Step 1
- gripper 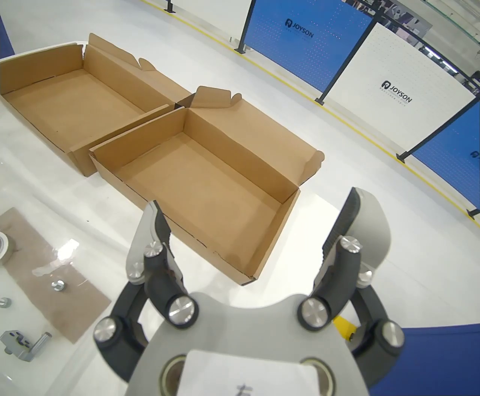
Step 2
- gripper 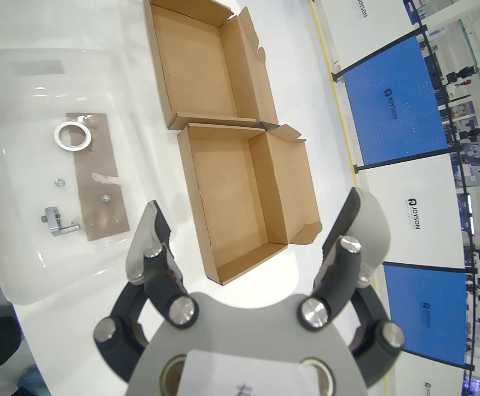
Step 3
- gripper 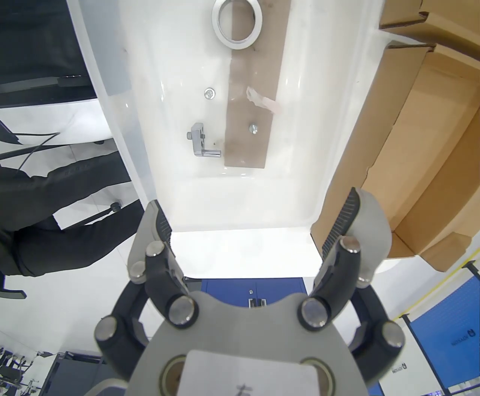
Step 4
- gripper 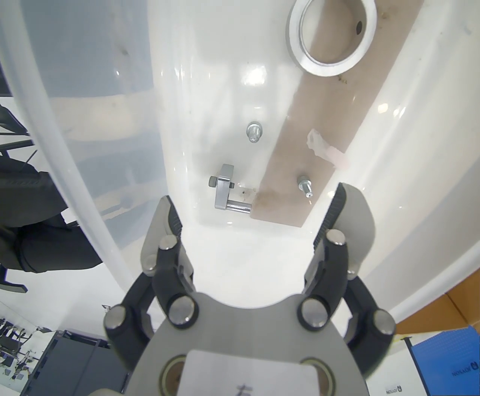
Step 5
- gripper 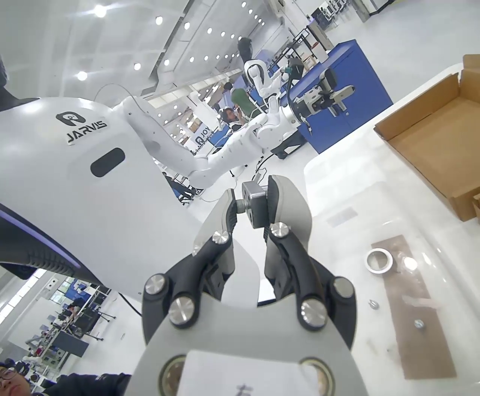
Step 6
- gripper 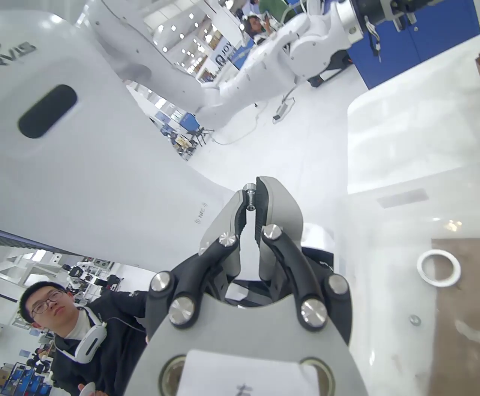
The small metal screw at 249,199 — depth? Close to 12.6cm.
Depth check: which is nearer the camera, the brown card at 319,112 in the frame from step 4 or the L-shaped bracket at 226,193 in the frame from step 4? The nearer one is the brown card.
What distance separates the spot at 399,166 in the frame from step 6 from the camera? Depth: 34.4cm.
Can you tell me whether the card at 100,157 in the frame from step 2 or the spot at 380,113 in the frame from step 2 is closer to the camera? The card at 100,157 in the frame from step 2 is closer.
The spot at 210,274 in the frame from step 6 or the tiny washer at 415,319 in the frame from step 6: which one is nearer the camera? Pretty sure it's the spot at 210,274 in the frame from step 6.
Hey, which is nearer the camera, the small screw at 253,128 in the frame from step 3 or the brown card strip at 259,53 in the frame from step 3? Should be the brown card strip.
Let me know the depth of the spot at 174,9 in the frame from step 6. It's 397.8cm away.
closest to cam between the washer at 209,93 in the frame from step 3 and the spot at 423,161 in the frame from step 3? Pretty sure it's the washer at 209,93 in the frame from step 3.
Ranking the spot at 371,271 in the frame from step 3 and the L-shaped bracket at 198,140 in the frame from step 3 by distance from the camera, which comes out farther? I'd go with the L-shaped bracket at 198,140 in the frame from step 3.
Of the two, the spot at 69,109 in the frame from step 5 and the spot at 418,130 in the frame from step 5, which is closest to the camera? The spot at 69,109 in the frame from step 5 is nearer the lens.
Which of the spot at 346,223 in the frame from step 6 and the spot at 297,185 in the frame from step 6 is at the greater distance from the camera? That would be the spot at 297,185 in the frame from step 6.
